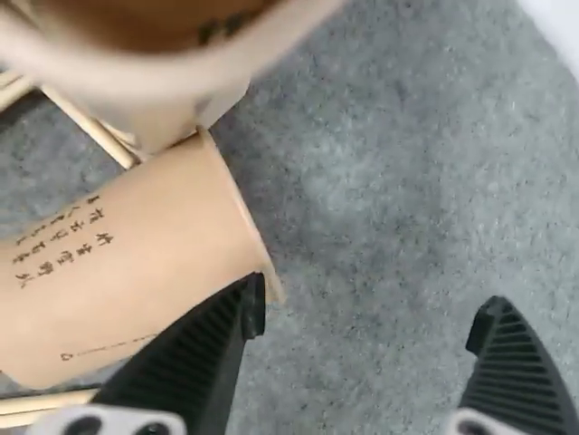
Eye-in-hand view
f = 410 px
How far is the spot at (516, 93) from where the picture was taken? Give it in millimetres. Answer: 245 millimetres
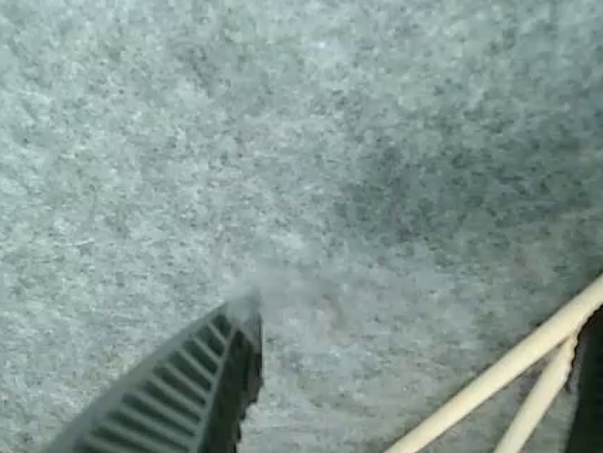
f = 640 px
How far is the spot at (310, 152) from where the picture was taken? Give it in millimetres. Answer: 132 millimetres
